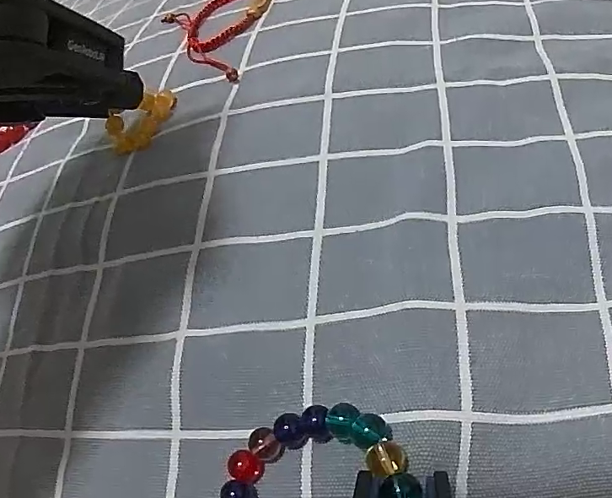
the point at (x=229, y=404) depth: 0.164 m.
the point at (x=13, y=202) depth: 0.265 m.
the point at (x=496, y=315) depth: 0.155 m.
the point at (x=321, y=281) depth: 0.179 m.
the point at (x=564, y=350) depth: 0.141 m.
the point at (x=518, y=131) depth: 0.191 m.
